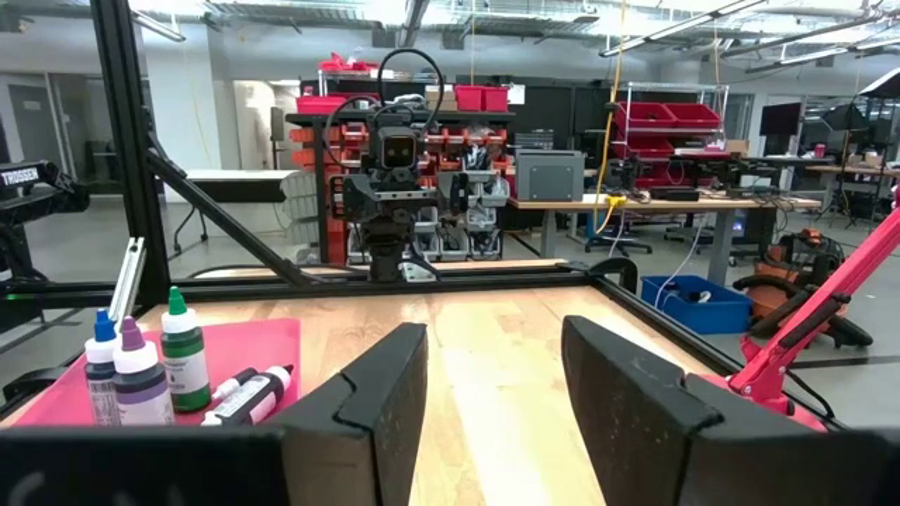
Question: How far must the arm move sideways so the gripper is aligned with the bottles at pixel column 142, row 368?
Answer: Left 0.247 meters.

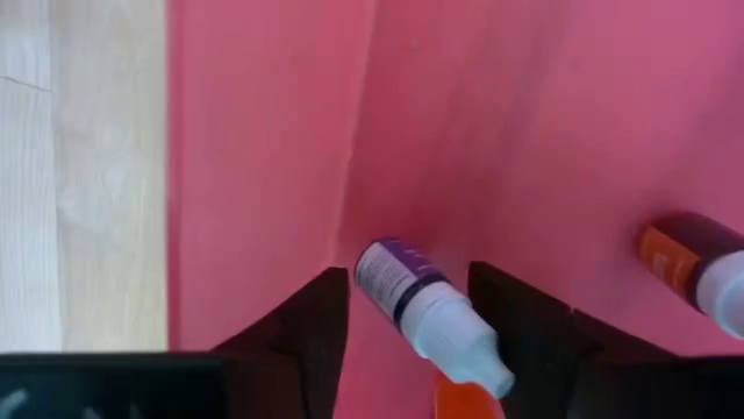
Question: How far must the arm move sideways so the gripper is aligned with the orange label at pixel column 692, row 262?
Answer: Right 0.062 meters.

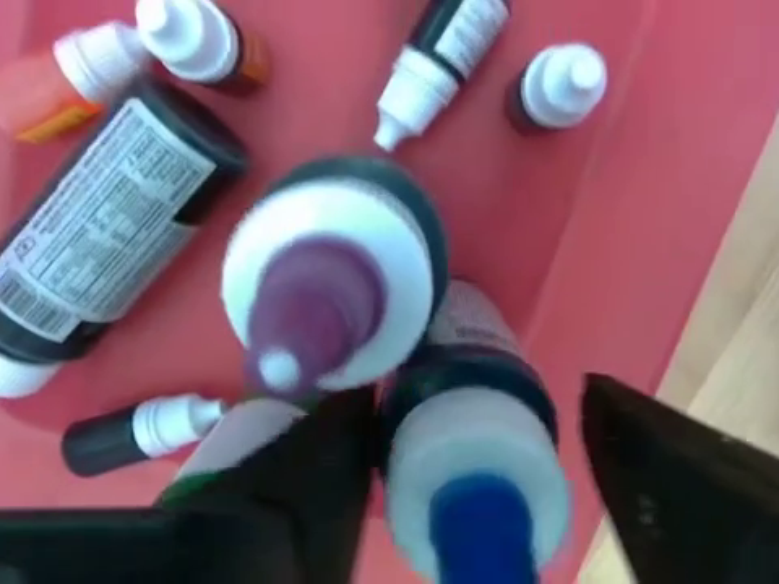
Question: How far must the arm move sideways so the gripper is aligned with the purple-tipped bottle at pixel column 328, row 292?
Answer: Left 0.022 meters.

